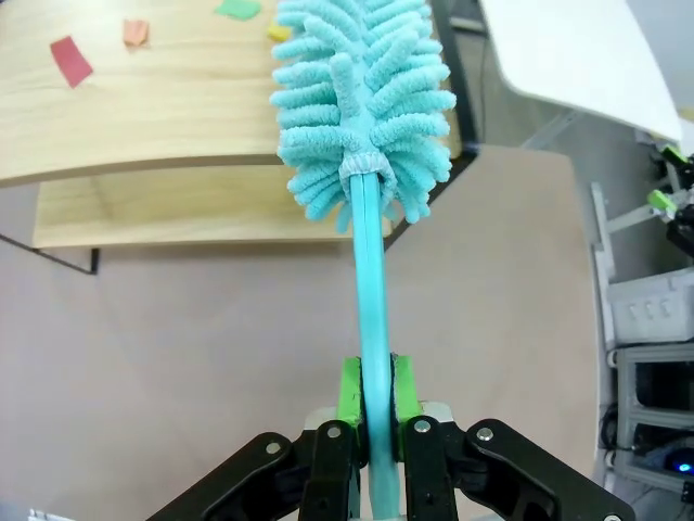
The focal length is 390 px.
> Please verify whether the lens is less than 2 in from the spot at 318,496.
No
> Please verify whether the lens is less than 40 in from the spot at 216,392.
Yes
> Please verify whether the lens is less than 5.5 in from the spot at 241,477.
Yes
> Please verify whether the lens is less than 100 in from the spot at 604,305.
Yes
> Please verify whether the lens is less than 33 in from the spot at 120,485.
Yes
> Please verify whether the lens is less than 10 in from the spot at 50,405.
No
